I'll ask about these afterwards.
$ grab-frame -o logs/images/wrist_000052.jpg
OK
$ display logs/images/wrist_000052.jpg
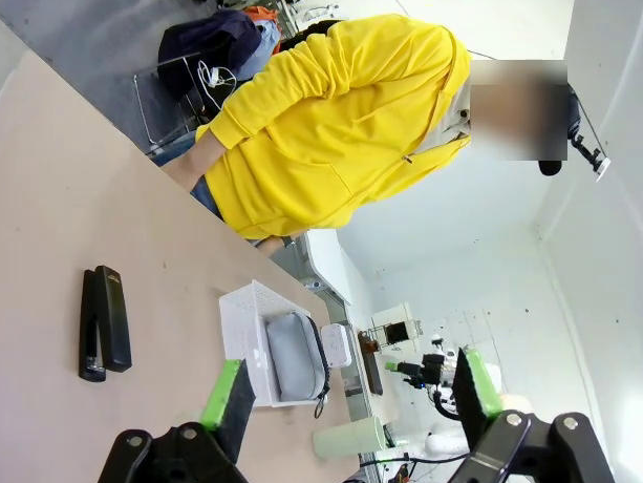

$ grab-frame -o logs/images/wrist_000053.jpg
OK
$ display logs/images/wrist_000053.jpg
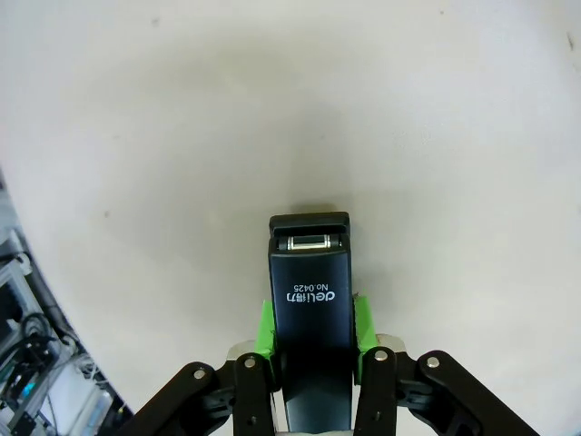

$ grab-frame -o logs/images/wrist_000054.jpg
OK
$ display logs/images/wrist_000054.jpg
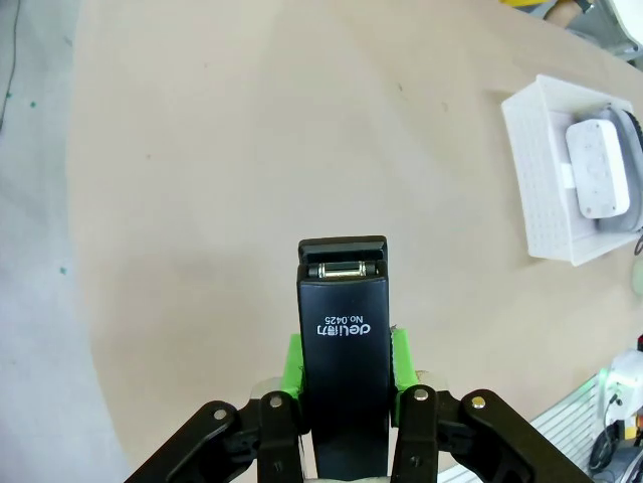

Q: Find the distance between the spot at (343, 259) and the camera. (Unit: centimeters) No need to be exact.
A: Around 11 centimetres
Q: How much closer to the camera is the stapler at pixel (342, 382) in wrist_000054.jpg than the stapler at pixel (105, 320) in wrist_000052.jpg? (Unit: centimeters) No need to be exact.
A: 21 centimetres
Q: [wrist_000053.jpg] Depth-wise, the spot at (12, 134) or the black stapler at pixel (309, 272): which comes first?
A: The black stapler at pixel (309, 272)
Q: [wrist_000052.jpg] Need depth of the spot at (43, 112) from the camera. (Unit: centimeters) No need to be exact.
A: Around 35 centimetres
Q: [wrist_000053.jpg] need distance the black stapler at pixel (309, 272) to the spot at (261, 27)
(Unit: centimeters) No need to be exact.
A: Around 10 centimetres
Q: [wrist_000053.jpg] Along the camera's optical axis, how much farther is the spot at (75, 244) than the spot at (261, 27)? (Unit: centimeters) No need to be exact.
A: Around 5 centimetres
